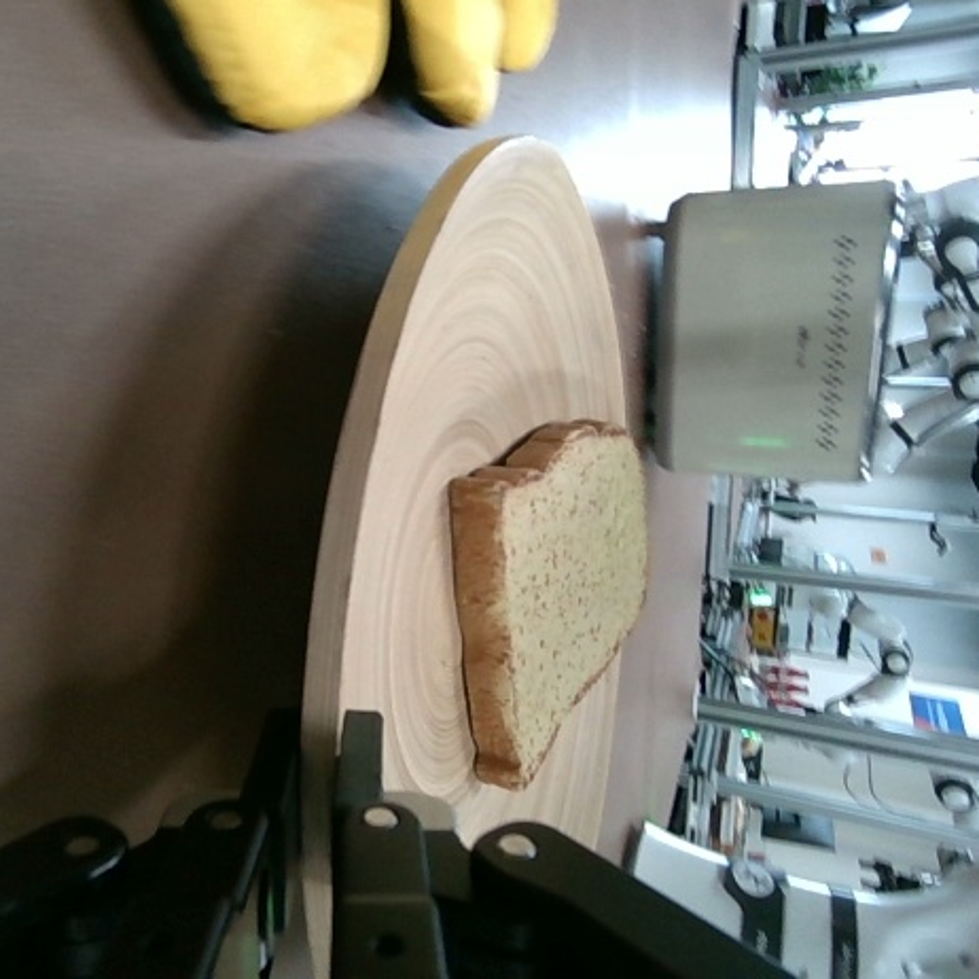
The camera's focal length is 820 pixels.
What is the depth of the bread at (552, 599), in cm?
31.4
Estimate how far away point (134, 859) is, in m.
0.116
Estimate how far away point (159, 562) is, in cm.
17.3
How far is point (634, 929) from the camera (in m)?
0.093
